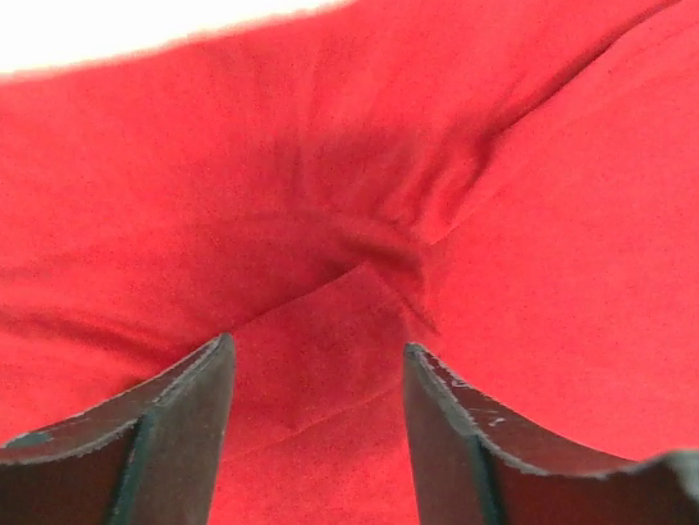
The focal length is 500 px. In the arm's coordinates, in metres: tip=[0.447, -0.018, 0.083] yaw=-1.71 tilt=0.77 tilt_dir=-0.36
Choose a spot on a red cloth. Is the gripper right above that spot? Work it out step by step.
Red cloth: at (494, 173)
Where the gripper would land: (293, 314)
Gap right in the picture: about 0.088 m
Gap up in the picture: about 0.060 m
Picture right, in the arm's axes = (cos(yaw), sin(yaw)) = (cos(-1.71), sin(-1.71)) = (-0.139, -0.990)
Picture up, in the arm's axes = (-sin(yaw), cos(yaw)) = (0.990, -0.139)
Move = gap right * picture right + gap up * picture up = 0.088 * (-0.139, -0.990) + 0.060 * (0.990, -0.139) = (0.047, -0.095) m
Target = tip + move = (0.447, -0.018) + (0.047, -0.095) = (0.494, -0.113) m
Length of the move = sqrt(0.047^2 + (-0.095)^2) = 0.106 m
Lined up (within 0.02 m)? 0.106 >= 0.02, so no
